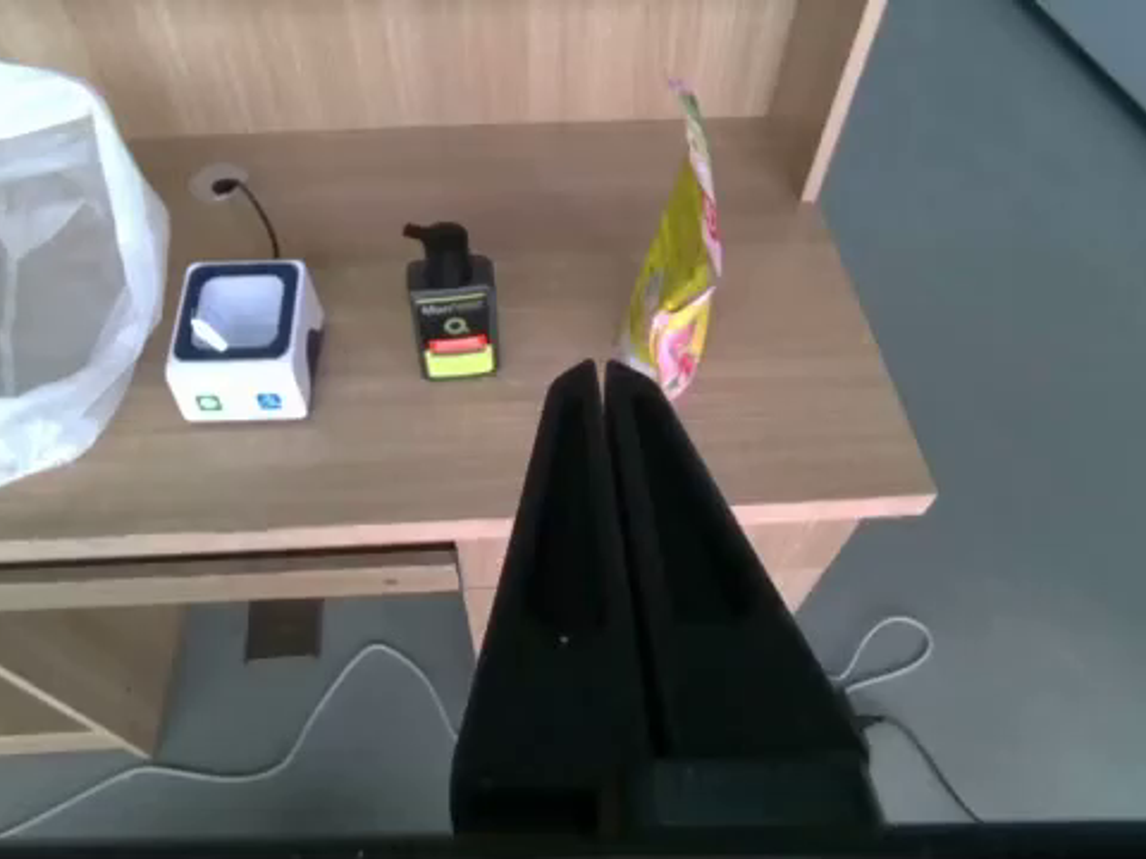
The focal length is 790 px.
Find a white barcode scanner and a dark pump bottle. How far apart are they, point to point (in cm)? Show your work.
White barcode scanner: at (242, 342), depth ≈ 58.2 cm
Dark pump bottle: at (450, 316), depth ≈ 57.0 cm
Gap across the image ≈ 15.7 cm
Depth gap = 58.2 - 57.0 = 1.2 cm
Distance = sqrt(gap across the image^2 + depth gap^2) = sqrt(15.7^2 + 1.2^2) = 15.7 cm
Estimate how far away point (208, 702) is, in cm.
110.0
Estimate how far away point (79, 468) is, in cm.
57.1
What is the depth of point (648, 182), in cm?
77.2
